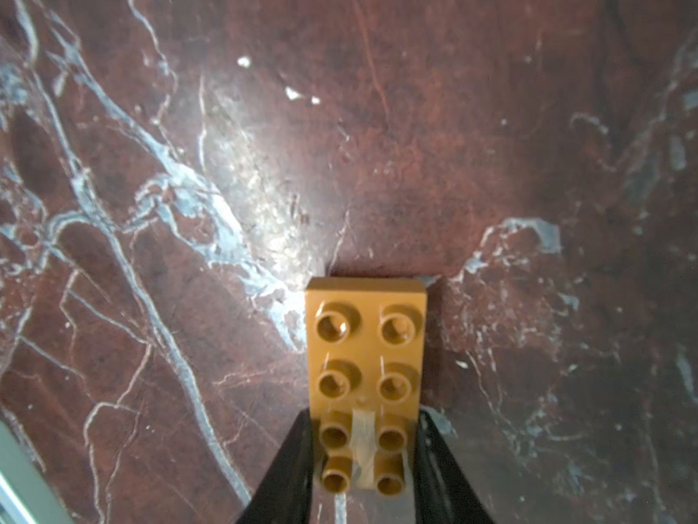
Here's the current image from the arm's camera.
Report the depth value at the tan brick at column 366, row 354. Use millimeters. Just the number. 79
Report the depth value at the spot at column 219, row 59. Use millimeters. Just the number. 81
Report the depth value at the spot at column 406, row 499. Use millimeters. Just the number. 106
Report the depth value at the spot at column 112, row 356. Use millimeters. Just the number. 113
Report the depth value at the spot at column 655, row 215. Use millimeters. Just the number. 72
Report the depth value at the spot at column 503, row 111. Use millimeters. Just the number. 72
